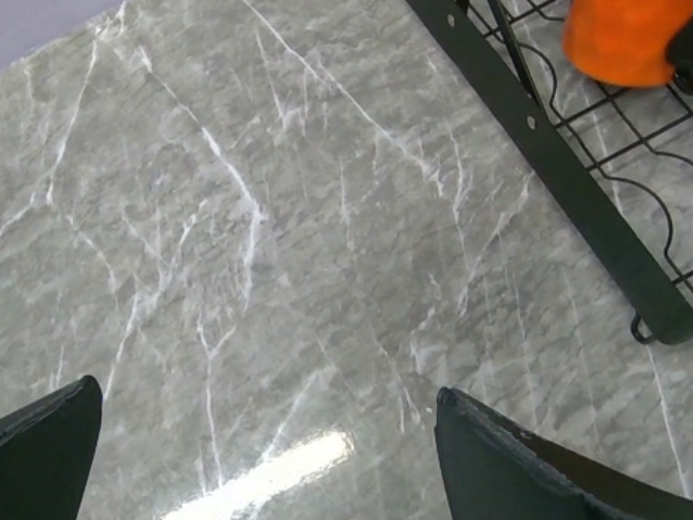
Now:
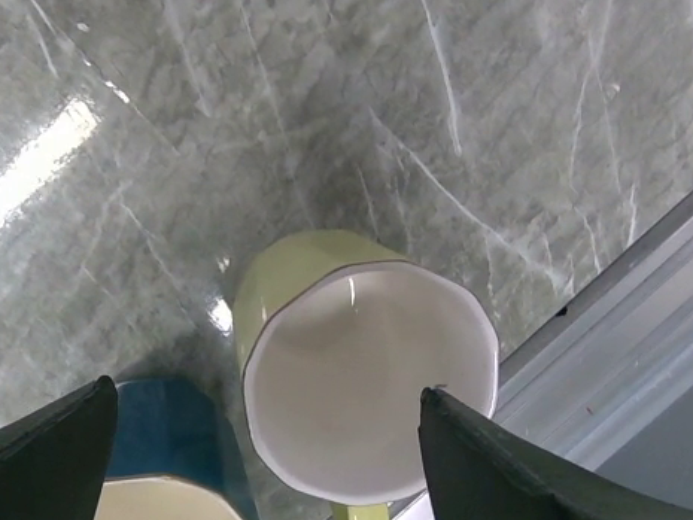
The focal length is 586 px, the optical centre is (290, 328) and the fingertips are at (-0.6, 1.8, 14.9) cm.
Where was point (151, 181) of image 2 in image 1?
[440, 515]
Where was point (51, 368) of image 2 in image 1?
out of view
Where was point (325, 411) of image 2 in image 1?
out of view
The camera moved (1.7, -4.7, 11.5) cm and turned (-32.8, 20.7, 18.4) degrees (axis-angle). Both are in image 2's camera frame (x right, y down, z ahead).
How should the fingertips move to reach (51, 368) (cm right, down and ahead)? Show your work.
Match in image 1: out of view, so can't triangulate
Estimated depth ≈ 27.6 cm
Right of the camera = (x - centre x) · depth / focal length = (51 - 290) · 27.6 / 586 = -11.3 cm
Down from the camera = (y - centre y) · depth / focal length = (368 - 328) · 27.6 / 586 = 1.9 cm
Offset = (right, down, depth) - fingertips = (-11.3, 1.9, 27.6) - (-0.6, 1.8, 14.9) = (-10.7, 0.1, 12.7) cm
Between the fingers? no
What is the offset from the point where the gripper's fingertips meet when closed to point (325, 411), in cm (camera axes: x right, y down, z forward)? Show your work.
Match in image 1: out of view, so can't triangulate
Estimated depth ≈ 21.5 cm
Right of the camera = (x - centre x) · depth / focal length = (325 - 290) · 21.5 / 586 = 1.3 cm
Down from the camera = (y - centre y) · depth / focal length = (411 - 328) · 21.5 / 586 = 3.0 cm
Offset = (right, down, depth) - fingertips = (1.3, 3.0, 21.5) - (-0.6, 1.8, 14.9) = (1.9, 1.2, 6.6) cm
Between the fingers? no
